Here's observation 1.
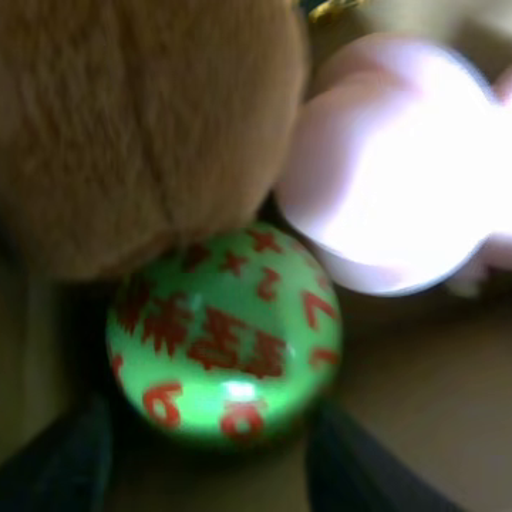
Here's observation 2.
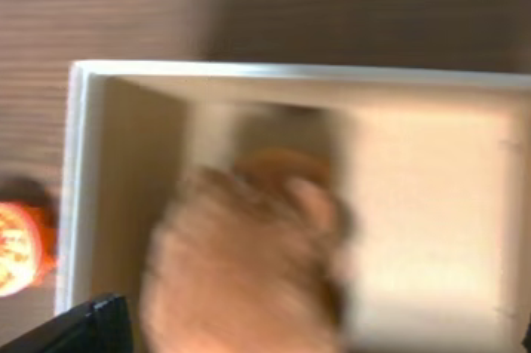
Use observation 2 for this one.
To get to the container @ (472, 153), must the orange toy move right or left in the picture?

right

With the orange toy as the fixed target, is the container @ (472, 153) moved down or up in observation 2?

down

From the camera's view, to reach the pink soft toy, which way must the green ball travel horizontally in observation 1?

right

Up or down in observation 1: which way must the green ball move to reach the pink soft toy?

up

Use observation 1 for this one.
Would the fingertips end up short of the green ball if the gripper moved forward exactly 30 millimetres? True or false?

false

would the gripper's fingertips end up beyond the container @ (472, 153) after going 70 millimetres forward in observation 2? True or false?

false

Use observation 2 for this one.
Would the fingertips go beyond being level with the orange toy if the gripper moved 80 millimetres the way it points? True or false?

false

